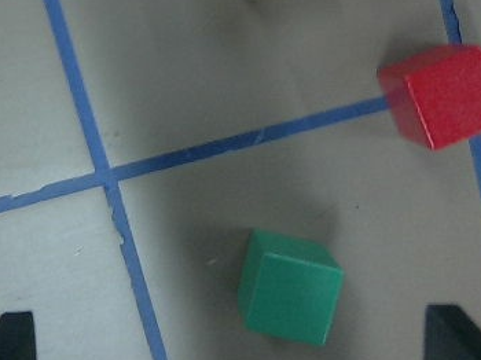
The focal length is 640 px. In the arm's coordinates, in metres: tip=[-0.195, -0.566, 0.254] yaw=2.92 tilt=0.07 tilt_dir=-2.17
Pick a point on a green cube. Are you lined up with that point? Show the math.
Green cube: at (292, 279)
Spot straight below the gripper: (187, 164)
Error right in the image ≈ 0.058 m
Error up in the image ≈ -0.061 m
Image right, in the arm's axes = (cos(yaw), sin(yaw)) = (cos(2.92), sin(2.92)) = (-0.976, 0.220)
Image up, in the arm's axes = (-sin(yaw), cos(yaw)) = (-0.220, -0.976)
Move = error right * image right + error up * image up = 0.058 * (-0.976, 0.220) + (-0.061) * (-0.220, -0.976) = (-0.043, 0.072) m
New position = tip + move = (-0.195, -0.566) + (-0.043, 0.072) = (-0.238, -0.494) m
Length of the move = sqrt((-0.043)^2 + 0.072^2) = 0.084 m
Lined up (within 0.02 m)? 0.084 >= 0.02, so no
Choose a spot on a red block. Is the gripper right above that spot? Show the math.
Red block: at (441, 91)
Spot straight below the gripper: (187, 164)
Error right in the image ≈ 0.144 m
Error up in the image ≈ 0.046 m
Image right, in the arm's axes = (cos(yaw), sin(yaw)) = (cos(2.92), sin(2.92)) = (-0.976, 0.220)
Image up, in the arm's axes = (-sin(yaw), cos(yaw)) = (-0.220, -0.976)
Move = error right * image right + error up * image up = 0.144 * (-0.976, 0.220) + 0.046 * (-0.220, -0.976) = (-0.151, -0.013) m
New position = tip + move = (-0.195, -0.566) + (-0.151, -0.013) = (-0.346, -0.579) m
Length of the move = sqrt((-0.151)^2 + (-0.013)^2) = 0.152 m
Lined up (within 0.02 m)? 0.152 >= 0.02, so no
